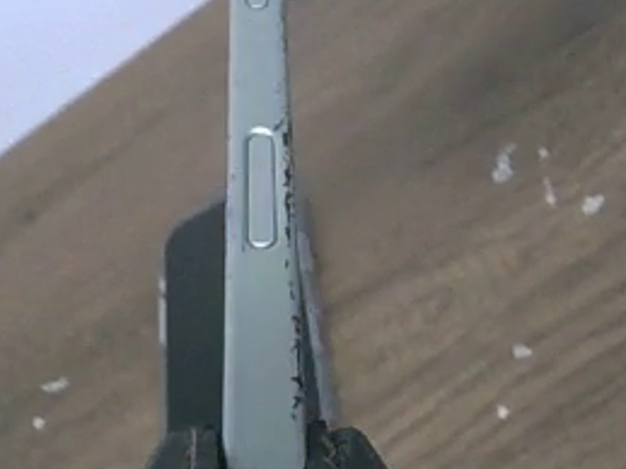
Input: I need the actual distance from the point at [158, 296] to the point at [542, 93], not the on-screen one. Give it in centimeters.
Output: 20.1
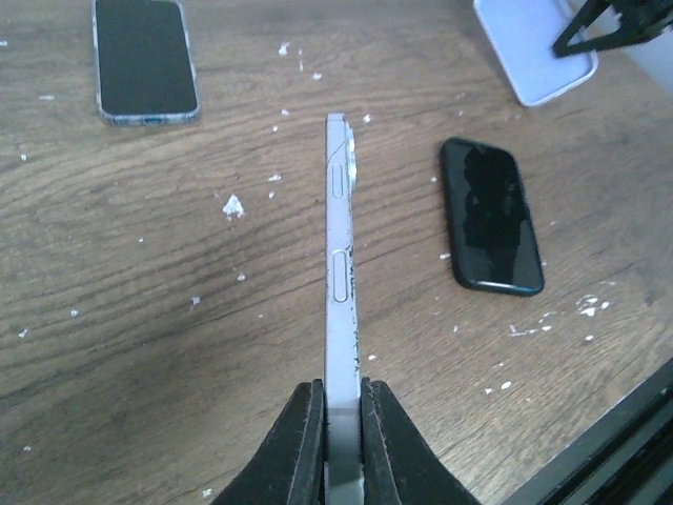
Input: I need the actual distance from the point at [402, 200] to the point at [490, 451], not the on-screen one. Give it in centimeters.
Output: 19.7
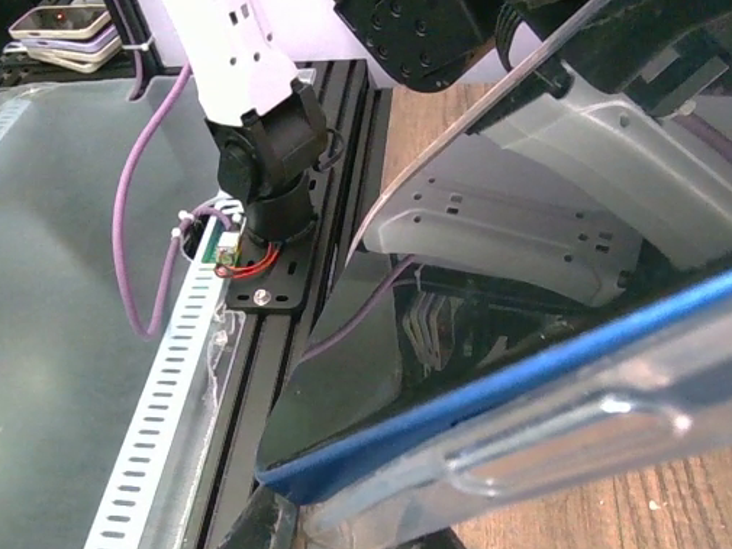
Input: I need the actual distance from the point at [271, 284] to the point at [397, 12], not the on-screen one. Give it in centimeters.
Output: 29.5
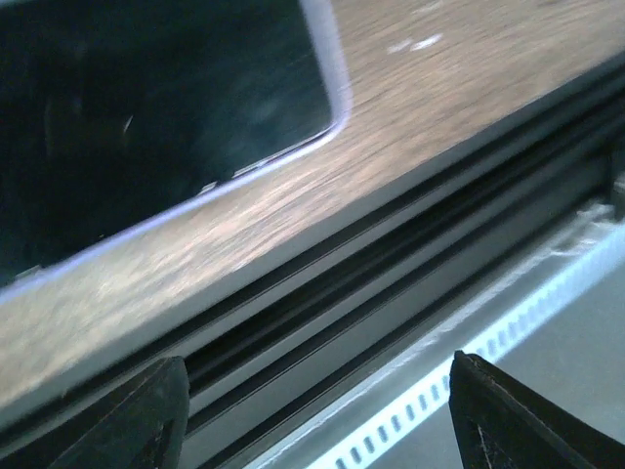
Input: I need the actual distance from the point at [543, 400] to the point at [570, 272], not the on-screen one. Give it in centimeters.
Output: 27.1
